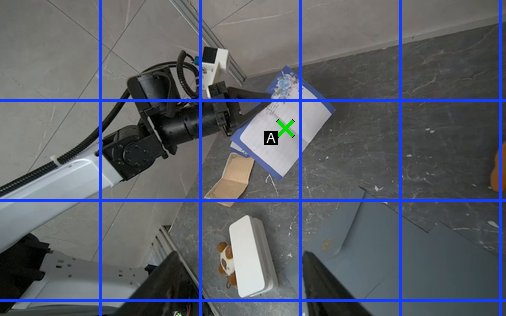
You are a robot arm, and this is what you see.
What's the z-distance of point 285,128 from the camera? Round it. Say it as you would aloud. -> Thirty-two centimetres
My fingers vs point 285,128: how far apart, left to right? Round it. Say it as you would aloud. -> Right seven centimetres
